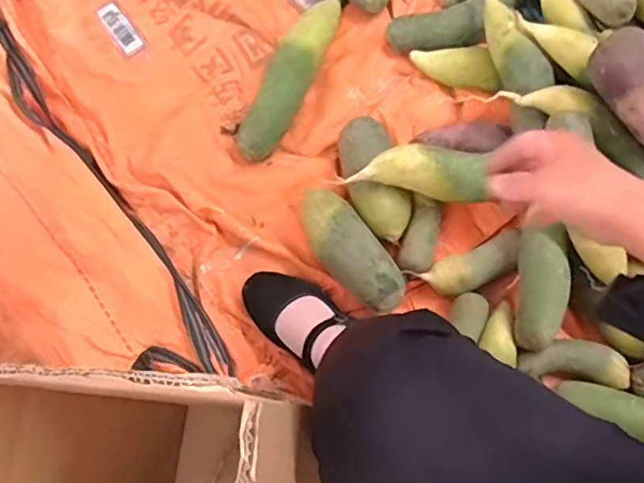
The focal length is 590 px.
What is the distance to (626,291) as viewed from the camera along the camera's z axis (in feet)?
1.28

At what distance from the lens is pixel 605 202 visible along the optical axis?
395 mm

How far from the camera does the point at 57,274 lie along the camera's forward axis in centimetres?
83.8

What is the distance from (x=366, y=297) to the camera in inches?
28.71

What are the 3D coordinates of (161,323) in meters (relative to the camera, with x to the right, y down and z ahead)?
(-0.209, 0.112, 0.792)

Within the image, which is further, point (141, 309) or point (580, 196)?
point (141, 309)

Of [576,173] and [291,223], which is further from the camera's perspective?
[291,223]

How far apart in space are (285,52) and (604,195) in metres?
0.58

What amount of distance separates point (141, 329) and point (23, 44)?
1.628 feet

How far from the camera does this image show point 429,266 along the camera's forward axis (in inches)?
29.77

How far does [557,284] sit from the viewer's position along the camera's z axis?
0.67m

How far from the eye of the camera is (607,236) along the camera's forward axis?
0.41 metres

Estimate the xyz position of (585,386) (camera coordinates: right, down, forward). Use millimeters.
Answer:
(318, 174, 663)

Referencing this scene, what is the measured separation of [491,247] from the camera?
0.74 metres

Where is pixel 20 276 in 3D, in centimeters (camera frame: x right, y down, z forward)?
(-39.7, 5.3, 82.9)

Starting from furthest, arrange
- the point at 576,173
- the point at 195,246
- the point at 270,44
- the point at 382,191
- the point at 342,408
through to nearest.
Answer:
the point at 270,44
the point at 195,246
the point at 382,191
the point at 576,173
the point at 342,408

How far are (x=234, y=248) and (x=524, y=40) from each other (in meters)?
0.47

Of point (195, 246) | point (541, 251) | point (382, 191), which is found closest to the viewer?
point (541, 251)

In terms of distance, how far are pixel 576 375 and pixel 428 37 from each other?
513 millimetres

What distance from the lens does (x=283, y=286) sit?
791 mm

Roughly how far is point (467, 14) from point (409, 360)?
26.18 inches

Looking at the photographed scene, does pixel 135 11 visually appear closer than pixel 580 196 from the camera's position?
No

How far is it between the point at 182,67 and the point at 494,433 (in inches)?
30.46
